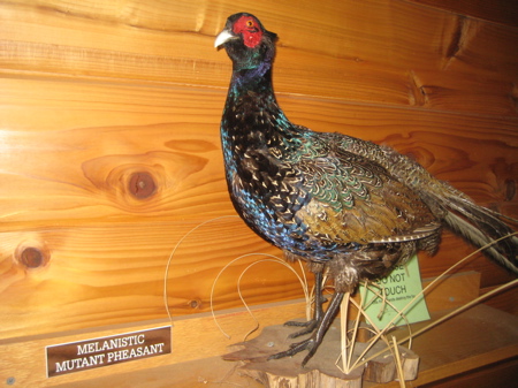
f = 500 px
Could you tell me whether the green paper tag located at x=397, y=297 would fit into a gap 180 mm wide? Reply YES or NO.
YES
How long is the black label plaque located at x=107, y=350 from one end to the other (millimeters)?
171 mm
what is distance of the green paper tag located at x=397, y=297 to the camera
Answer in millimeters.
846 mm
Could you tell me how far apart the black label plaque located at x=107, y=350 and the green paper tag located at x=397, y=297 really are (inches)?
18.6 in
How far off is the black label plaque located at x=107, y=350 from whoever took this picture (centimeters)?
68.9 cm
